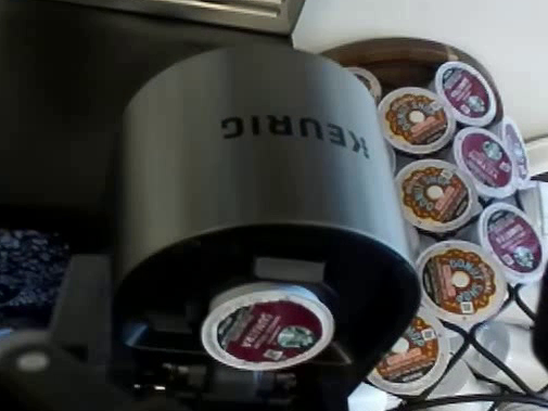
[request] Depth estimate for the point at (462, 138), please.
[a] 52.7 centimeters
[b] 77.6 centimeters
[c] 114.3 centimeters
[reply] [a] 52.7 centimeters
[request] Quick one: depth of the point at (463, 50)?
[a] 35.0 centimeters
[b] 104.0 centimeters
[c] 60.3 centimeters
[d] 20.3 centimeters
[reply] [c] 60.3 centimeters
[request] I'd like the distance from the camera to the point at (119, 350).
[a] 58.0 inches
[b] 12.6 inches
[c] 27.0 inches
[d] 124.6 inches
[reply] [b] 12.6 inches
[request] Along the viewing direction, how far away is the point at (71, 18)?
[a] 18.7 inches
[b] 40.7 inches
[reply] [a] 18.7 inches
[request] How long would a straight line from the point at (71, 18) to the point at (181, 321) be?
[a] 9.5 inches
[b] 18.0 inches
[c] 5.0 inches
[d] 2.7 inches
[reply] [a] 9.5 inches
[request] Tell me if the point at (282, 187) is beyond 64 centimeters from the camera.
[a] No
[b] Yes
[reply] [a] No
